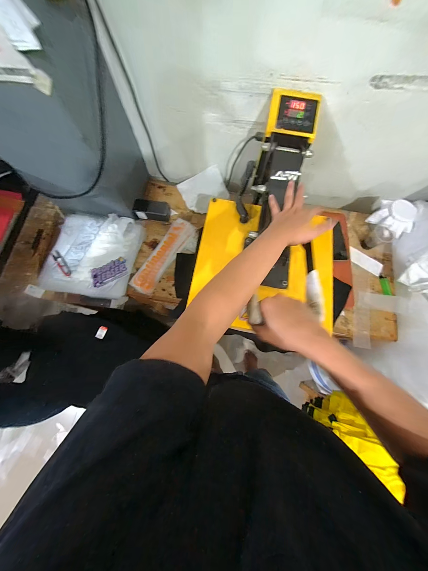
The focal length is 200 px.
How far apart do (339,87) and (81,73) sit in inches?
24.02

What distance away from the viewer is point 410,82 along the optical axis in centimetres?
48.9

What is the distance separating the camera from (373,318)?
0.722 m

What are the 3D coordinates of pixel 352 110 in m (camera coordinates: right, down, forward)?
(0.382, -0.481, 0.558)

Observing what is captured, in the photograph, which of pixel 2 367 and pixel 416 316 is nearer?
pixel 416 316

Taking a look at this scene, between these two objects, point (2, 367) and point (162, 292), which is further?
point (2, 367)

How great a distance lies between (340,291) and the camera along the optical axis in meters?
0.743

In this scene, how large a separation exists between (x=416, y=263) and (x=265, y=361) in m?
1.038

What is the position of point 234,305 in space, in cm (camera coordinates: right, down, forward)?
(3.2, 3.1, 30.8)

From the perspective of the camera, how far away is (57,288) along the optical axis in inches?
28.93

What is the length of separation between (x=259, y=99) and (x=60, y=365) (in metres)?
1.375

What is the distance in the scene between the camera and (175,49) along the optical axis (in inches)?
21.45

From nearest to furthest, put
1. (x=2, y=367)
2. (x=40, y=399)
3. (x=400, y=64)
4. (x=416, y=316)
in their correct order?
1. (x=400, y=64)
2. (x=416, y=316)
3. (x=40, y=399)
4. (x=2, y=367)

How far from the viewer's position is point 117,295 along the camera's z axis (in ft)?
2.325

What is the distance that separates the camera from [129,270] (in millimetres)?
736

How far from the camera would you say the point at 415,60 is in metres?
0.452

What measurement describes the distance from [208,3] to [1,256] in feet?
3.011

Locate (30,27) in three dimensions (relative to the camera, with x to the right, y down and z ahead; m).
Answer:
(-0.258, -0.363, 0.285)

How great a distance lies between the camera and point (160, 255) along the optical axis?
2.464ft

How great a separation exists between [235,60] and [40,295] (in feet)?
3.086

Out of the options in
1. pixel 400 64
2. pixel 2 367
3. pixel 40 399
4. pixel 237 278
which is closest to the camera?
pixel 237 278

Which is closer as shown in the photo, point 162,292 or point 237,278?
point 237,278

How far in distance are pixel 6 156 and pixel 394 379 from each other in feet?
4.561
